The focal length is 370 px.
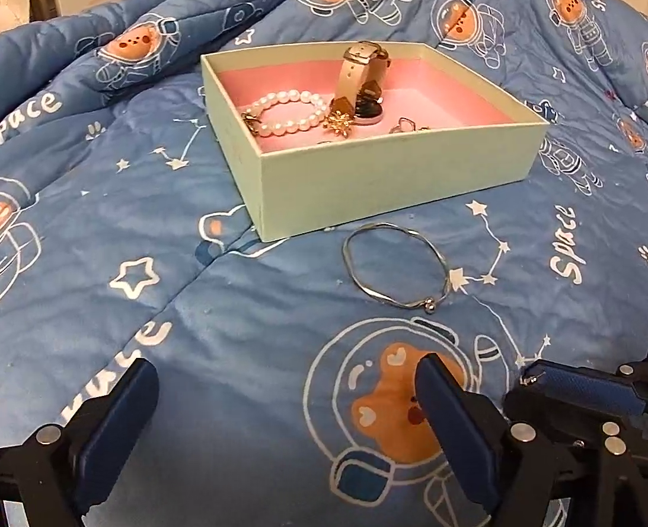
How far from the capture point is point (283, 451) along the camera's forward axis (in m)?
0.107

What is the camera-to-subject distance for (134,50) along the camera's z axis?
0.760 ft

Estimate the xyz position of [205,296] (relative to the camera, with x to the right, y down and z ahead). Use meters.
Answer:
(-0.049, 0.014, 0.145)

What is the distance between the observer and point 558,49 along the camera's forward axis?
1.143 ft

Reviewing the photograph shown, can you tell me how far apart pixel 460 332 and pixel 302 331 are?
0.224ft

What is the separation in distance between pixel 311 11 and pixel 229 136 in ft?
0.681

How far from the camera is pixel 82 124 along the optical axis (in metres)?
0.211

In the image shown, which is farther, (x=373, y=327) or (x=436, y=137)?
(x=436, y=137)

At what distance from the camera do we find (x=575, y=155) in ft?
0.899

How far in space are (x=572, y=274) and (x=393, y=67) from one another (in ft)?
0.746

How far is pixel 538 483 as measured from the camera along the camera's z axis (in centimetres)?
5.5

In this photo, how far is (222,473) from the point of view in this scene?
0.323 feet

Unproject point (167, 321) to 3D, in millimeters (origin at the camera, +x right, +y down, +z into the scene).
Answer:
(-62, 23, 133)

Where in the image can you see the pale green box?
(384, 180)

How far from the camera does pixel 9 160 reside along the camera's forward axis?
0.164 meters

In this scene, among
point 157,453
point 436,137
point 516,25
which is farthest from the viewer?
point 516,25

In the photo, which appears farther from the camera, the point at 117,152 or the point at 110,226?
the point at 117,152

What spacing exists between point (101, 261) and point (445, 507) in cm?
17.4
